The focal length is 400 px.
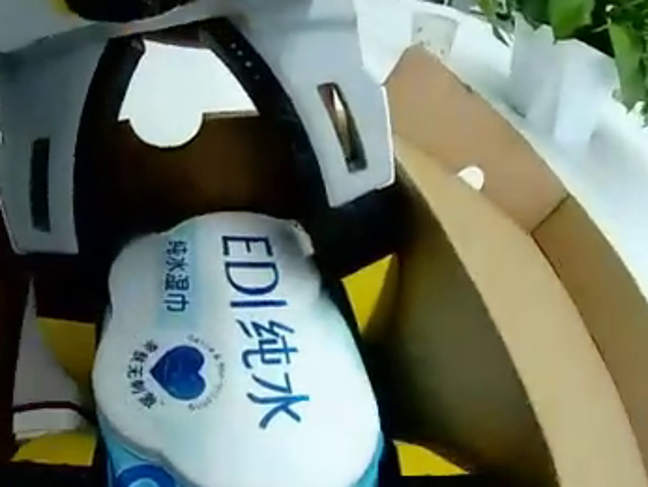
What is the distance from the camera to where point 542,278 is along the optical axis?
0.569 feet

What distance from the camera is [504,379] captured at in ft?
0.249

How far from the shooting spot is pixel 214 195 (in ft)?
0.505

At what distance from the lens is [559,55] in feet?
1.174

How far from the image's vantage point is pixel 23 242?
0.087m

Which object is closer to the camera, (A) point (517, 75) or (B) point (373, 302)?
(B) point (373, 302)

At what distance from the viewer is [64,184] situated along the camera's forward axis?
8.6cm

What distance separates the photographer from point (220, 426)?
81 mm

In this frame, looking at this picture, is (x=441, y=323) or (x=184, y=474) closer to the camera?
(x=184, y=474)

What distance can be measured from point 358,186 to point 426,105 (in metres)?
0.072

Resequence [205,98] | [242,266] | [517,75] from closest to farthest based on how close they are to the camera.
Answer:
[242,266]
[205,98]
[517,75]

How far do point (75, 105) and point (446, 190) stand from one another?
0.399 feet

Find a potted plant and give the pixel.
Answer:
(577, 6)

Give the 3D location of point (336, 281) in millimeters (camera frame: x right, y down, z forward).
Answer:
(4, 12, 124)

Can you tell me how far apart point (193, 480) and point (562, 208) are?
23.9 centimetres

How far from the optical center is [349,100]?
0.330 ft

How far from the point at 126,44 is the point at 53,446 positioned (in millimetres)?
105

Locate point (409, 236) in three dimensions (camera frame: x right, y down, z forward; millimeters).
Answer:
(26, -2, 117)
